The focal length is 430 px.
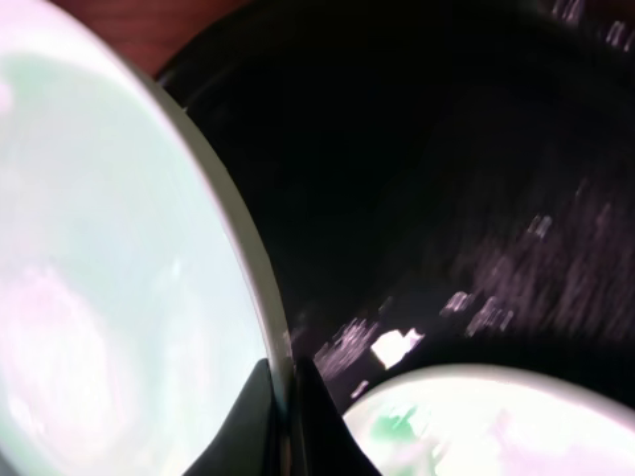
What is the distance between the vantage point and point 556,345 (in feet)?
0.583

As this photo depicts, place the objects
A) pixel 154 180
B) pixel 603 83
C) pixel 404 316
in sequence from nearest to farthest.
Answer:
1. pixel 154 180
2. pixel 603 83
3. pixel 404 316

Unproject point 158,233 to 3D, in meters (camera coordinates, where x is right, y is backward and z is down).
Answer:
(-0.034, -0.090, -0.001)

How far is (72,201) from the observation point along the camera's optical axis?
9.5 centimetres

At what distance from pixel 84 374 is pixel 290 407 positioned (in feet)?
0.211

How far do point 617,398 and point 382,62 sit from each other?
0.162 meters

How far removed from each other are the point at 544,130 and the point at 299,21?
4.63 inches

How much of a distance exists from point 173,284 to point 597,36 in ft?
0.549

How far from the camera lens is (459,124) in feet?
0.597

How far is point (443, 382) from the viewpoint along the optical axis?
19.0cm

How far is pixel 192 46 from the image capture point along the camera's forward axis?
231 millimetres

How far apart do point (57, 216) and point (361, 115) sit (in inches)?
5.47

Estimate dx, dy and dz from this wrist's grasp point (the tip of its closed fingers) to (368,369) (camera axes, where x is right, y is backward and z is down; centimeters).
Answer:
(3.3, -11.8, 3.0)

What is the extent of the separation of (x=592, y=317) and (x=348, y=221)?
0.340 ft

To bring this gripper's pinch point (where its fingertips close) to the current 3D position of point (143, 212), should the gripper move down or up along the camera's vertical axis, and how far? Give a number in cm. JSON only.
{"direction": "up", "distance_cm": 4.0}

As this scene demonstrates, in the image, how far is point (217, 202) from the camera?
85 millimetres

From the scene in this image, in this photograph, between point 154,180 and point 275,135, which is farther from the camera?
point 275,135

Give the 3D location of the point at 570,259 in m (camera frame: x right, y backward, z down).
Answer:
(0.096, -0.172, 0.008)

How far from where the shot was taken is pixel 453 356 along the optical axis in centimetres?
19.5

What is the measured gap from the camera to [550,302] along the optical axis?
177 millimetres

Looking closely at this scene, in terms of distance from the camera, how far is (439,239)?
19.1 centimetres

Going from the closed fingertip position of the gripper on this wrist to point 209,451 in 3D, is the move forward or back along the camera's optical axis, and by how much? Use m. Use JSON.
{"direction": "back", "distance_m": 0.037}

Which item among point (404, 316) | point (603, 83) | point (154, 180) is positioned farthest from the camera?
point (404, 316)

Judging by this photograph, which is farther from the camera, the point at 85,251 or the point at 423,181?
the point at 423,181

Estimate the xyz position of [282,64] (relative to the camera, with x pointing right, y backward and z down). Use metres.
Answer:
(-0.018, -0.210, -0.086)

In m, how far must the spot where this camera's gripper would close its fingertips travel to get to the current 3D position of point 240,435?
0.034

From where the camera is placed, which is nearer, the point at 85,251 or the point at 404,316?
the point at 85,251
